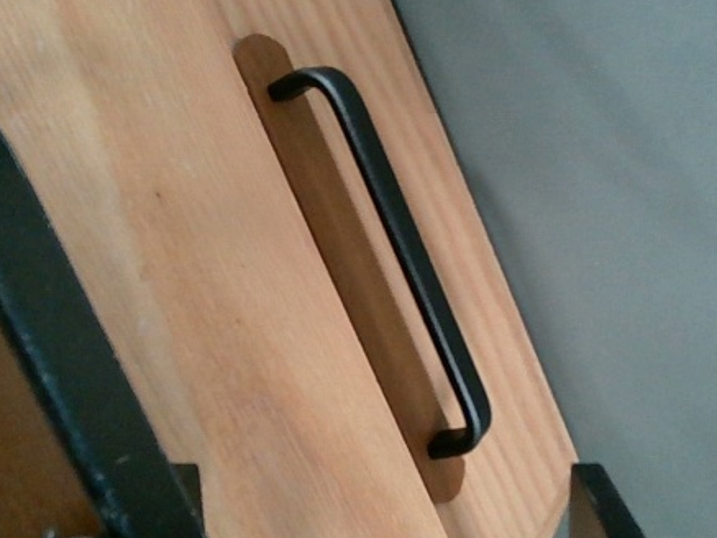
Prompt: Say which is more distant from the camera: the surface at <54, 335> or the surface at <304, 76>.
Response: the surface at <304, 76>

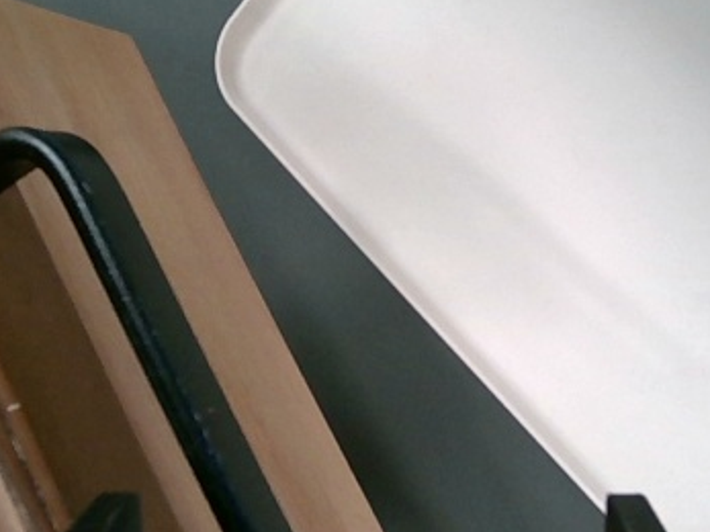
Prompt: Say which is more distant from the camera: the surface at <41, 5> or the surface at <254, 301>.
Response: the surface at <41, 5>

